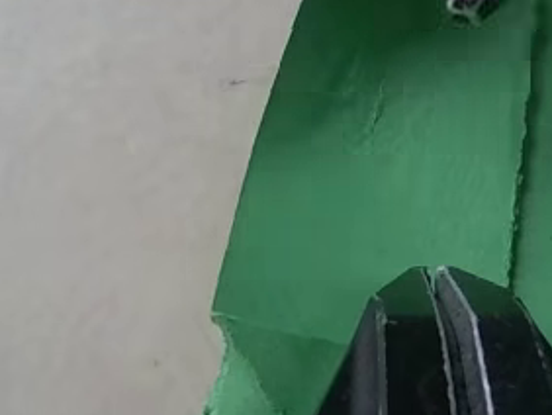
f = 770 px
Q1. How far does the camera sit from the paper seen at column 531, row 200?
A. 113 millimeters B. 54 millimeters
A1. A. 113 millimeters

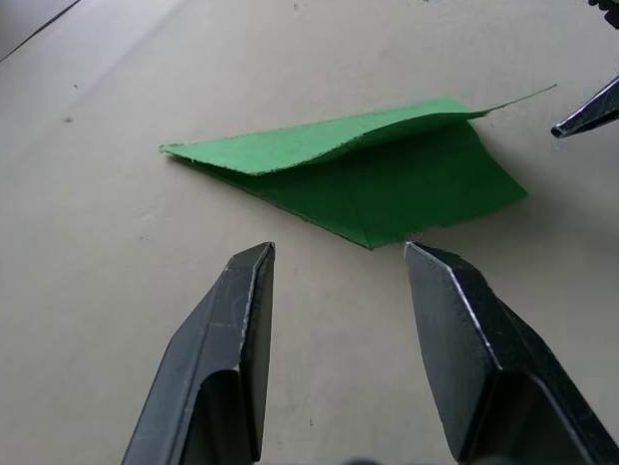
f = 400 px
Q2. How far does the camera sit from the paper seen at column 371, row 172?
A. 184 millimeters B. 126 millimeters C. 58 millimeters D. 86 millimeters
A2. A. 184 millimeters

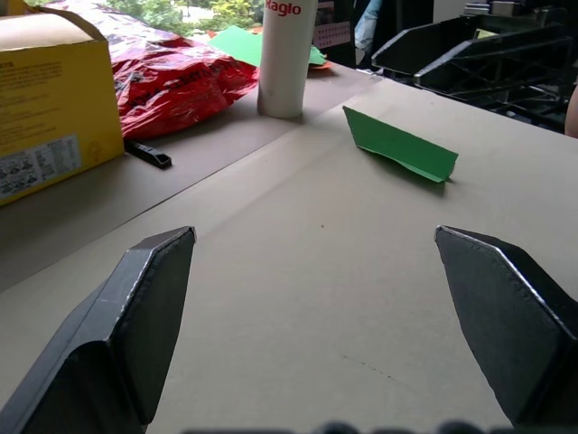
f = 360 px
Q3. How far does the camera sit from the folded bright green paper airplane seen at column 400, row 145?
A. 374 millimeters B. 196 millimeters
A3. A. 374 millimeters

